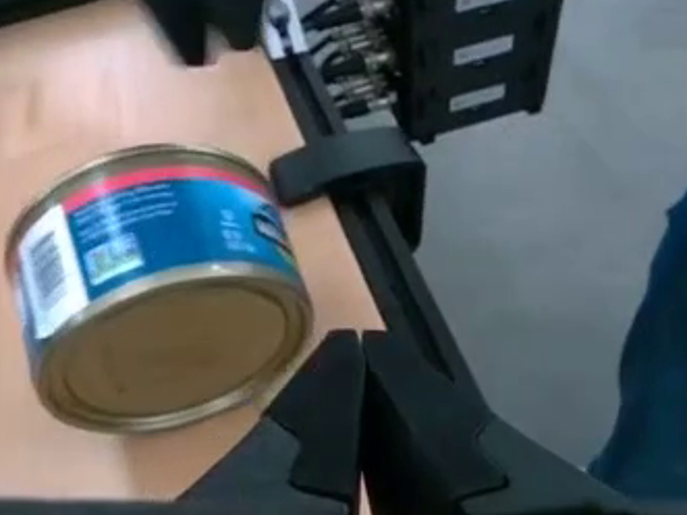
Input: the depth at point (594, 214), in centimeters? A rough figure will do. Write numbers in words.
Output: one hundred thirty-one centimetres
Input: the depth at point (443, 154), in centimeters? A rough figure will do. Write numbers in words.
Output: one hundred forty-four centimetres
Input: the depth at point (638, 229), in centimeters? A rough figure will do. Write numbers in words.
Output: one hundred twenty-eight centimetres
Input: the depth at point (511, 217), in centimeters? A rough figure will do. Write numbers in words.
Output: one hundred thirty-two centimetres
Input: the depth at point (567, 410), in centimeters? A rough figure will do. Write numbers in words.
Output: one hundred six centimetres
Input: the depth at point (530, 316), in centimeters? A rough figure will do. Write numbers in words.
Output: one hundred seventeen centimetres
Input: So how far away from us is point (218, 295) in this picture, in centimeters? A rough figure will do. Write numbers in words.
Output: eighteen centimetres
